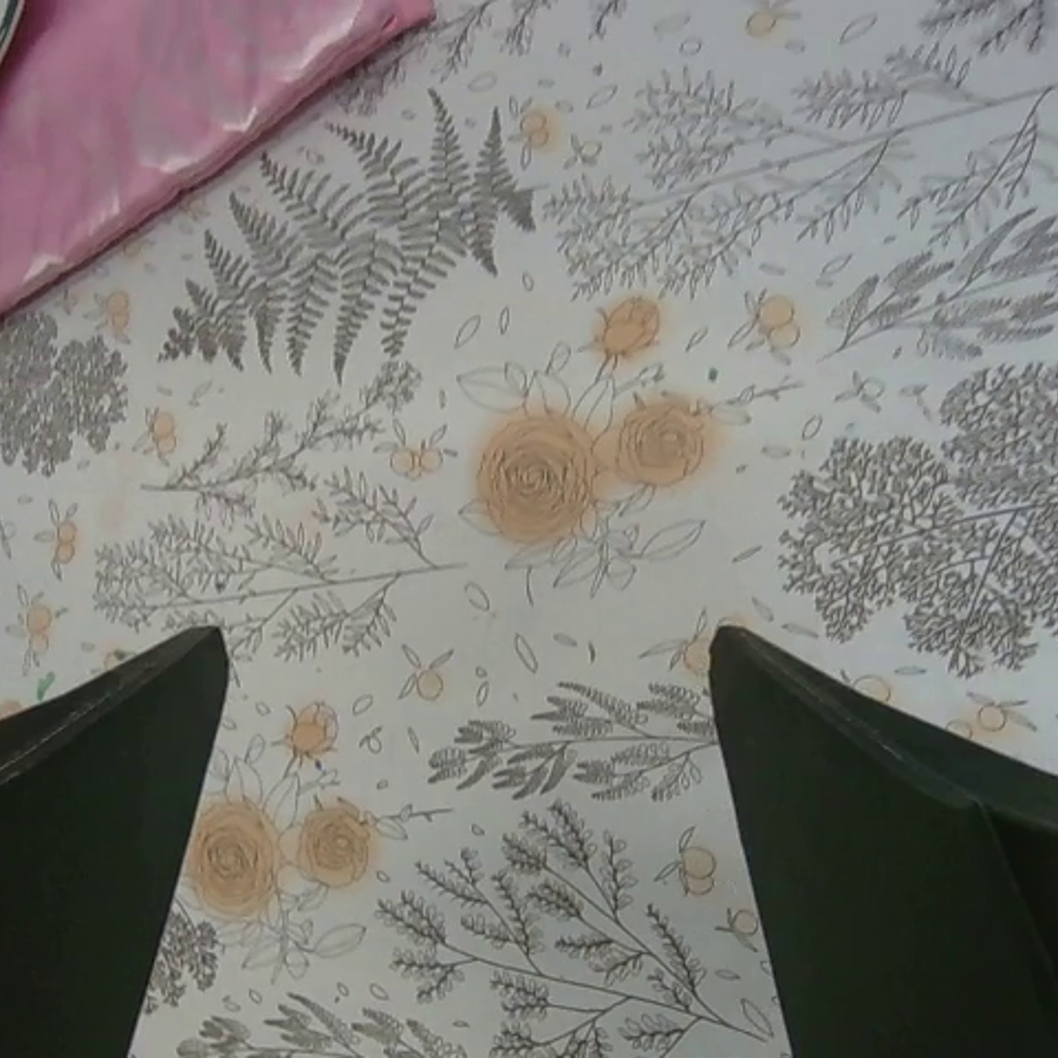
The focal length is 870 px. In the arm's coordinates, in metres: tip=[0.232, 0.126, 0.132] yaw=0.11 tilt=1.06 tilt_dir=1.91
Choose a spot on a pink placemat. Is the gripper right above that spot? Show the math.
Pink placemat: pixel (122, 100)
Spot straight below the gripper: (623, 655)
Offset right in the picture ≈ -0.191 m
Offset up in the picture ≈ 0.219 m
Picture right, in the arm's axes = (cos(yaw), sin(yaw)) = (cos(0.11), sin(0.11)) = (0.994, 0.110)
Picture up, in the arm's axes = (-sin(yaw), cos(yaw)) = (-0.110, 0.994)
Move = offset right × picture right + offset up × picture up = -0.191 × (0.994, 0.110) + 0.219 × (-0.110, 0.994) = (-0.214, 0.197) m
New position = tip + move = (0.232, 0.126) + (-0.214, 0.197) = (0.018, 0.323) m
Distance to move = √((-0.214)² + 0.197²) = 0.291 m
Lined up (within 0.02 m)? 0.291 ≥ 0.02, so no
